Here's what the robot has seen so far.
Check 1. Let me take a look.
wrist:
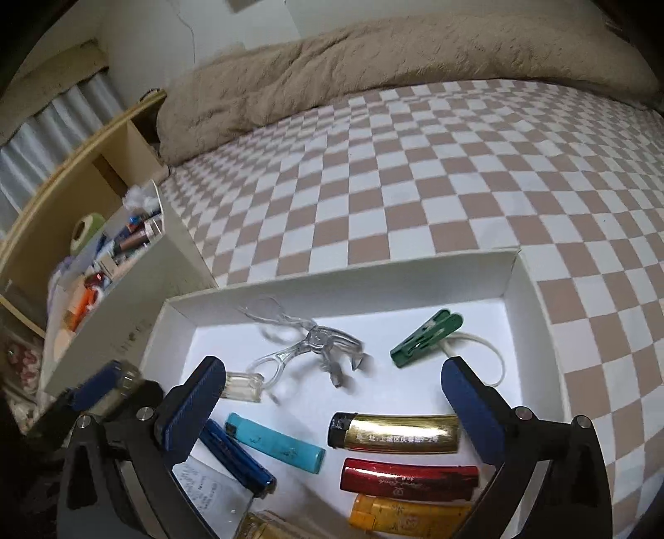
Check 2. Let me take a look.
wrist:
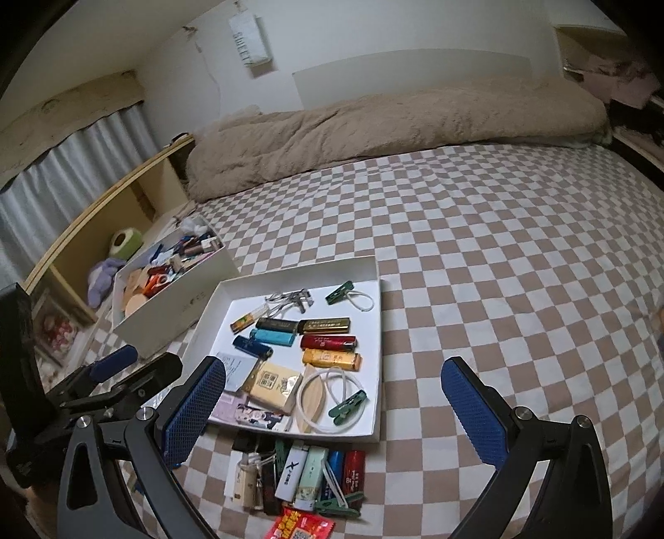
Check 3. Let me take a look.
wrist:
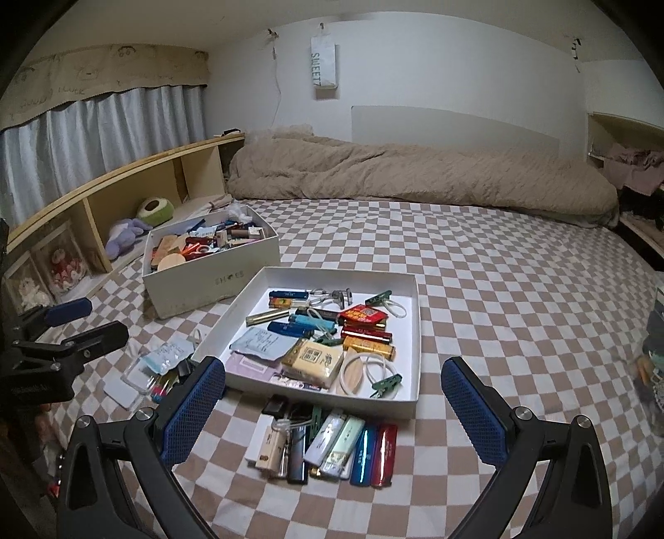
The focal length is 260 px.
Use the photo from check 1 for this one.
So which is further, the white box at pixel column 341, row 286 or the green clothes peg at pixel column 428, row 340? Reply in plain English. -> Of the white box at pixel column 341, row 286 and the green clothes peg at pixel column 428, row 340, the camera is farther from the white box.
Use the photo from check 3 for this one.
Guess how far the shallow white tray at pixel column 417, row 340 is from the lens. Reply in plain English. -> The camera sees the shallow white tray at pixel column 417, row 340 at a depth of 33.7 cm.
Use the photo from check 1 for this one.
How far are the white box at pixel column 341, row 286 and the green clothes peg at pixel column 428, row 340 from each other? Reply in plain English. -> As the crow flies, the white box at pixel column 341, row 286 to the green clothes peg at pixel column 428, row 340 is 6.8 cm.
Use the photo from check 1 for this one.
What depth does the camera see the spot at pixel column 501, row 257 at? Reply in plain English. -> From the lens, the spot at pixel column 501, row 257 is about 13.1 cm away.
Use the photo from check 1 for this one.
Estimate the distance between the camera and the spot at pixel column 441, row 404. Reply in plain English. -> The spot at pixel column 441, row 404 is at a depth of 13.8 cm.
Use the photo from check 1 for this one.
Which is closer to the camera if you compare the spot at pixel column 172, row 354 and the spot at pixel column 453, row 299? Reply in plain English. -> The spot at pixel column 172, row 354 and the spot at pixel column 453, row 299 differ in depth, and the closer of them is the spot at pixel column 453, row 299.
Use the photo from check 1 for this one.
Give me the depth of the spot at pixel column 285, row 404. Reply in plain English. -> The depth of the spot at pixel column 285, row 404 is 17.5 cm.
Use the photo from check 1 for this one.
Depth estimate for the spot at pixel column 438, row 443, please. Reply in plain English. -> The spot at pixel column 438, row 443 has a depth from the camera of 11.5 cm.
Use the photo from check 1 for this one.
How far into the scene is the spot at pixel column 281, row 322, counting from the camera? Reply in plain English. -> Along the camera's viewing axis, the spot at pixel column 281, row 322 is 21.8 cm out.
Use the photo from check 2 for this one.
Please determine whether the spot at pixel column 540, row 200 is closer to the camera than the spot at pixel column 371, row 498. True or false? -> False
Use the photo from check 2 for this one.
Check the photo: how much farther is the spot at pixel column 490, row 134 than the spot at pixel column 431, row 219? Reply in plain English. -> Subtracting the depth of the spot at pixel column 431, row 219 from that of the spot at pixel column 490, row 134 gives 14.6 cm.
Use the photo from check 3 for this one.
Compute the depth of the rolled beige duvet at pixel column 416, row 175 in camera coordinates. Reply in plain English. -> The camera sees the rolled beige duvet at pixel column 416, row 175 at a depth of 92.3 cm.
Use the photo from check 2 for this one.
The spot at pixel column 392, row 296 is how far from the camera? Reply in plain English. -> From the lens, the spot at pixel column 392, row 296 is about 38.9 cm away.
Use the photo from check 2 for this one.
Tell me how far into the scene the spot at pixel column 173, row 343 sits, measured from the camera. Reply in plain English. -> In camera coordinates, the spot at pixel column 173, row 343 has a depth of 46.0 cm.
